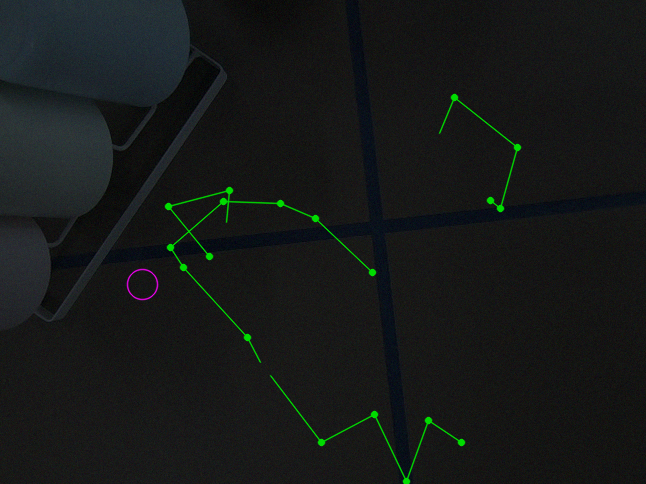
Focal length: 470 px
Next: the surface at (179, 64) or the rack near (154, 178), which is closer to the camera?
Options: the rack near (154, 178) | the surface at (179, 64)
the surface at (179, 64)
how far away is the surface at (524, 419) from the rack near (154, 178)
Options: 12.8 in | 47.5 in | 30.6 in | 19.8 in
12.8 in
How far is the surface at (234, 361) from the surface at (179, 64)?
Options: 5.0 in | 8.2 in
8.2 in
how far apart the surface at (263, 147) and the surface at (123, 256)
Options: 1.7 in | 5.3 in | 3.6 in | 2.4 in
5.3 in
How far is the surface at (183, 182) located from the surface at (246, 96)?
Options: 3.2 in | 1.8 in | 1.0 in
3.2 in
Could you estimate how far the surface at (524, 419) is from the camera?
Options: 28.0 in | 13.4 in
13.4 in
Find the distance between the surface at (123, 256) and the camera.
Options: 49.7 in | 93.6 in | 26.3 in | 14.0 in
14.0 in
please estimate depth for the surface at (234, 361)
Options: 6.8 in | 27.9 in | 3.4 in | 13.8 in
13.8 in
